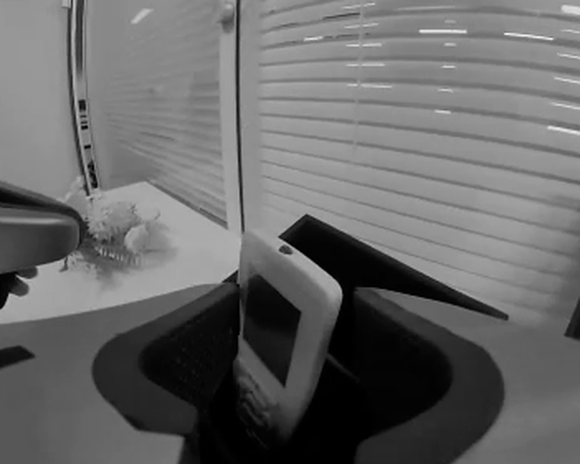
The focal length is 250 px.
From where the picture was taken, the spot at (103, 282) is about 29.8 cm away.
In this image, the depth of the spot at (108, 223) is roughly 30.1 cm.
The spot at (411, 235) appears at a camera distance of 26.9 cm.
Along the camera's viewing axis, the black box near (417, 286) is 13.4 cm out.
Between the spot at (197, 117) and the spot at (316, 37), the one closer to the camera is the spot at (316, 37).
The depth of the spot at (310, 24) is 22.2 cm.
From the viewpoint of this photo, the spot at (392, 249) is 29.2 cm away.
